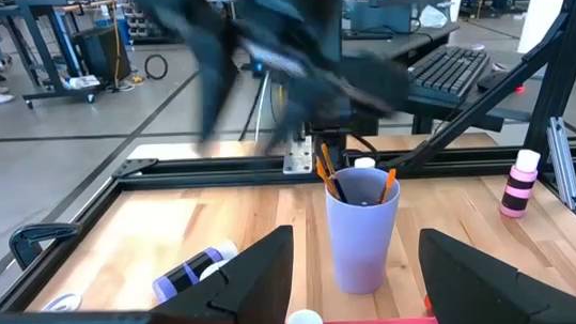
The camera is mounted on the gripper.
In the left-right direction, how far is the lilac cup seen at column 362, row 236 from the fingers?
right 0.026 meters

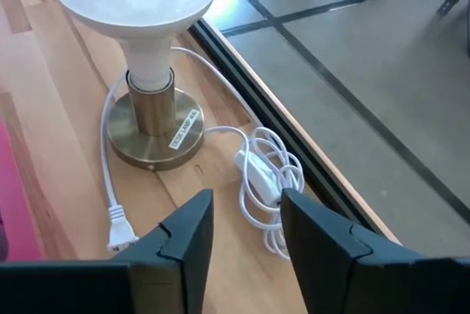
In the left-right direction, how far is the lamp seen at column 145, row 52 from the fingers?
left 0.065 meters

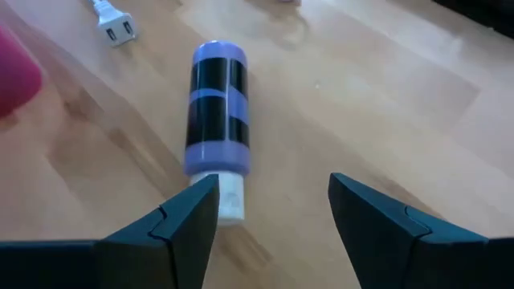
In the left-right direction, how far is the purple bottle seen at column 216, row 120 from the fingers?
left 0.030 meters

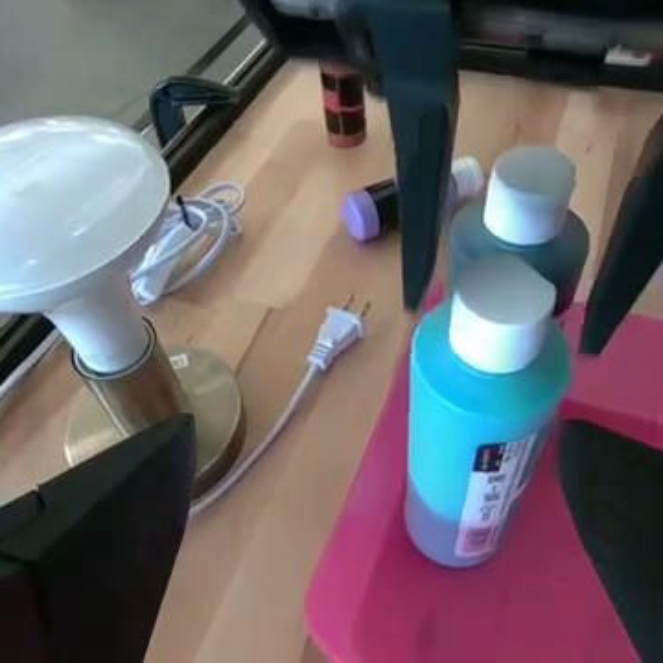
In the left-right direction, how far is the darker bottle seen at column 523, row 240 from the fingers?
right 0.057 meters

